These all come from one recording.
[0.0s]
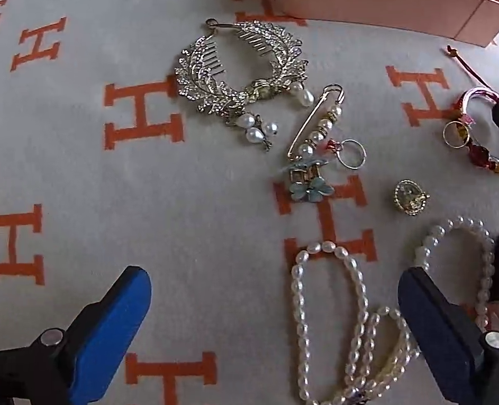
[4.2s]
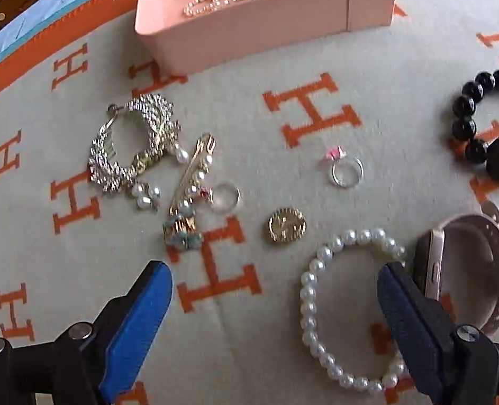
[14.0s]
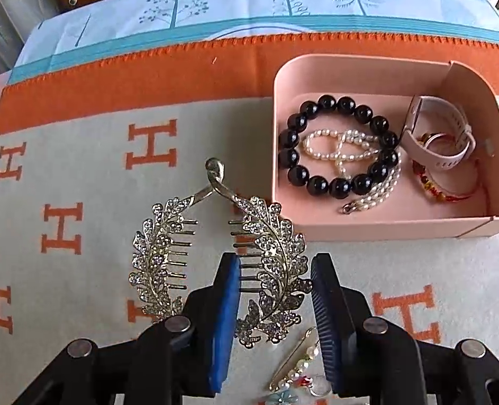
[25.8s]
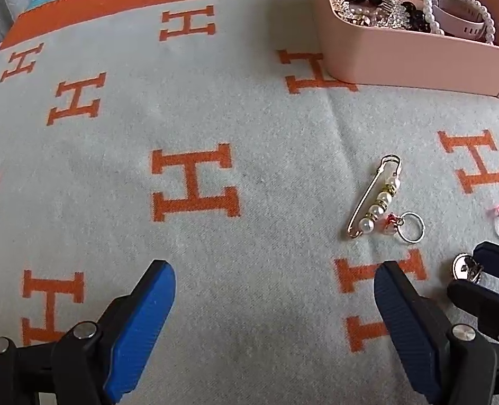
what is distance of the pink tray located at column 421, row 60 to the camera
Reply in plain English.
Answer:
From the lens, the pink tray located at column 421, row 60 is about 16.7 cm away.
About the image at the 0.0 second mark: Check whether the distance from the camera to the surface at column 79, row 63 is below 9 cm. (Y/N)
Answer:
N.
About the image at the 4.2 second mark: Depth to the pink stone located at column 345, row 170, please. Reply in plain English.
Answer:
The z-distance from the camera to the pink stone located at column 345, row 170 is 17.1 cm.
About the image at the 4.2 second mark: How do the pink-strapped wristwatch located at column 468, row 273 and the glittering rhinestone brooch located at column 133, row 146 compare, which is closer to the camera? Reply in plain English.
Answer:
Of the pink-strapped wristwatch located at column 468, row 273 and the glittering rhinestone brooch located at column 133, row 146, the one in front from the camera's view is the pink-strapped wristwatch.
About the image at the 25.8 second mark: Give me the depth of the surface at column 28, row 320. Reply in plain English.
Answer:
By my estimate, the surface at column 28, row 320 is 14.3 cm from the camera.
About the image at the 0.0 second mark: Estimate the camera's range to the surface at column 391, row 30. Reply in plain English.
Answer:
By my estimate, the surface at column 391, row 30 is 18.8 cm from the camera.
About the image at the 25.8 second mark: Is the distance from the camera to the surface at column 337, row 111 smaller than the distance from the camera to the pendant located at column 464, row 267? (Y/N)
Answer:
N.
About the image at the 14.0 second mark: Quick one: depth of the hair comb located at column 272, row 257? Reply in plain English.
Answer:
The hair comb located at column 272, row 257 appears at a camera distance of 12.5 cm.
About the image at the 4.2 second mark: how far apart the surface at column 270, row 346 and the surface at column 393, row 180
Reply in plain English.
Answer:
Measured in 3D, the distance from the surface at column 270, row 346 to the surface at column 393, row 180 is 10.8 cm.
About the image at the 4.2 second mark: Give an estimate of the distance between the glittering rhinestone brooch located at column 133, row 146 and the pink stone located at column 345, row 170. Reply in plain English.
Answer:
Taking depth into account, the glittering rhinestone brooch located at column 133, row 146 and the pink stone located at column 345, row 170 are 13.7 cm apart.
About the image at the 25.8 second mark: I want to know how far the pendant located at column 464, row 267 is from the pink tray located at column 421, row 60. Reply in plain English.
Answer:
A string stretched from the pendant located at column 464, row 267 to the pink tray located at column 421, row 60 would measure 12.6 cm.
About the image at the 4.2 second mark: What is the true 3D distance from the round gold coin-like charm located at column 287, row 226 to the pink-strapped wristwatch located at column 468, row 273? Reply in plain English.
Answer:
Between the round gold coin-like charm located at column 287, row 226 and the pink-strapped wristwatch located at column 468, row 273, the distance is 10.1 cm.
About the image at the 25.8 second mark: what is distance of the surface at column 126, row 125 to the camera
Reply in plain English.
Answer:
The camera is separated from the surface at column 126, row 125 by 19.0 cm.
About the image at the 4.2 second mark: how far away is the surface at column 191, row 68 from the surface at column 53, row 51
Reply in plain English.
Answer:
The straight-line distance between the surface at column 53, row 51 and the surface at column 191, row 68 is 20.0 cm.
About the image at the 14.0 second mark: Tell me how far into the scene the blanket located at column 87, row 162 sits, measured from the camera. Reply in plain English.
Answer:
The estimated depth of the blanket located at column 87, row 162 from the camera is 26.0 cm.
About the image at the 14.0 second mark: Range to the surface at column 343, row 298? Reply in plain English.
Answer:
The distance from the camera to the surface at column 343, row 298 comes out to 9.2 cm.
